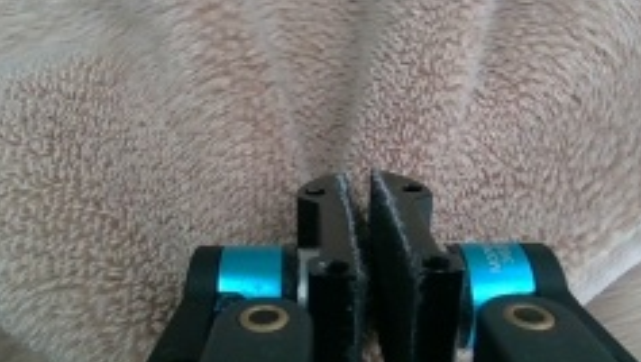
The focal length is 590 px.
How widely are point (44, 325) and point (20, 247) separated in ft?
0.051

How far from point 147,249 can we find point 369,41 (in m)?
0.072

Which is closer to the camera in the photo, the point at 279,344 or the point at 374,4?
the point at 279,344

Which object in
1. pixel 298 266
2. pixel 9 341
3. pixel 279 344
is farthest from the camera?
pixel 9 341

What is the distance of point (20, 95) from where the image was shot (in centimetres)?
12.7

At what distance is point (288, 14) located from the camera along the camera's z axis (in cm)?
15.4

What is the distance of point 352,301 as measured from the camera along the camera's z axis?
79mm

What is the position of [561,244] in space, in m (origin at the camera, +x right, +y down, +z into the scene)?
(0.050, 0.013, 0.125)

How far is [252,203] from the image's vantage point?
0.125 m

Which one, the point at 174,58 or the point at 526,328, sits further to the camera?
the point at 174,58

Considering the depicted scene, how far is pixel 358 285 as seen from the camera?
0.259 feet

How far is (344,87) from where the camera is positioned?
0.466 ft

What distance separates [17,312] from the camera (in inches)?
4.06

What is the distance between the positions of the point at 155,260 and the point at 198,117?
1.44 inches

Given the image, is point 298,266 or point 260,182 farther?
point 260,182

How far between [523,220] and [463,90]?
0.032 m

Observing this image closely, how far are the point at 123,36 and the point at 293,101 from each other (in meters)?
0.045

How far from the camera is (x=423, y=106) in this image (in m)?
0.131

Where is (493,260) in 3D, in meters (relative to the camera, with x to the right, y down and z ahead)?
(0.024, 0.011, 0.082)

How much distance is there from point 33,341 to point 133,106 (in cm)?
5.5

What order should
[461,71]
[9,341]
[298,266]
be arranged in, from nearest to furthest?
1. [298,266]
2. [9,341]
3. [461,71]

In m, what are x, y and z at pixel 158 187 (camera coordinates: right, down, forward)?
(-0.034, 0.001, 0.123)

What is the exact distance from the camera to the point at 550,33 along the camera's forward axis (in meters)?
0.144
